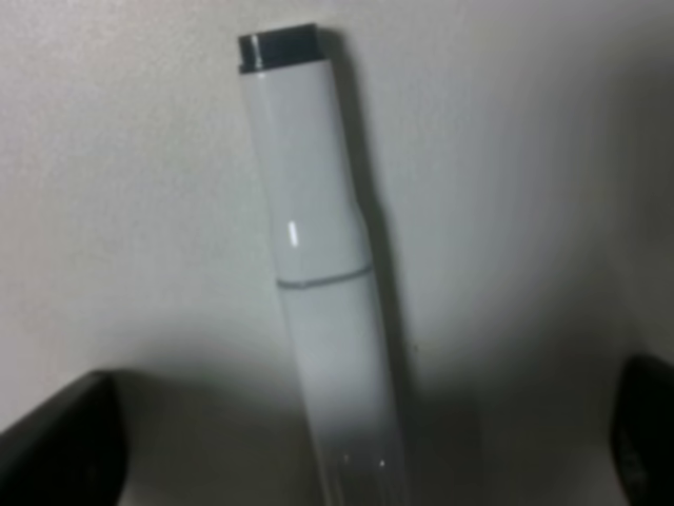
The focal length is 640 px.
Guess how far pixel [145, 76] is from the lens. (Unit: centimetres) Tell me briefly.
The estimated depth of pixel [145, 76] from the camera is 11 cm.

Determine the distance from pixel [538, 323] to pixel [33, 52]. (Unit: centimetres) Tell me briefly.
A straight line from pixel [538, 323] to pixel [33, 52] would be 10 cm long.

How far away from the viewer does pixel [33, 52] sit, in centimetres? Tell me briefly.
Pixel [33, 52] lies at roughly 11 cm from the camera.

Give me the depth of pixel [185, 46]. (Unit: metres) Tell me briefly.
Seen from the camera, pixel [185, 46] lies at a depth of 0.11 m.

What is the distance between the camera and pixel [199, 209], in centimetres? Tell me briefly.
Seen from the camera, pixel [199, 209] lies at a depth of 12 cm.

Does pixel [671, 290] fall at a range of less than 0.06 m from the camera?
No.

